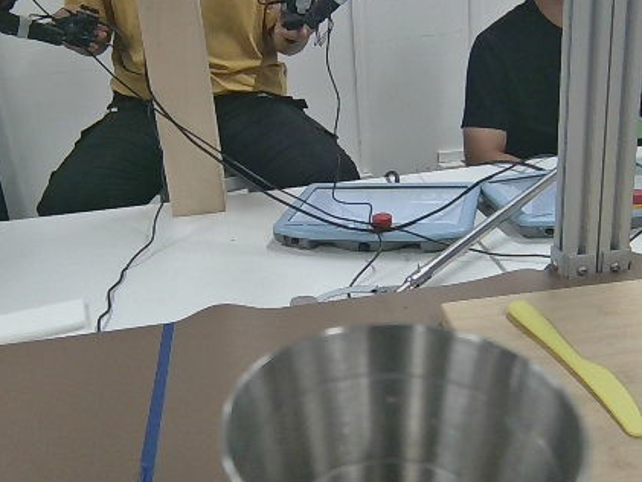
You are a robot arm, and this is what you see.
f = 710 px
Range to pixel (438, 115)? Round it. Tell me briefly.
2.6 m, roughly.

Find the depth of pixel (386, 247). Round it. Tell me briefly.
Maybe 1.0 m.

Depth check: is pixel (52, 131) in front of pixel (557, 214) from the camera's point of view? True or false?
false

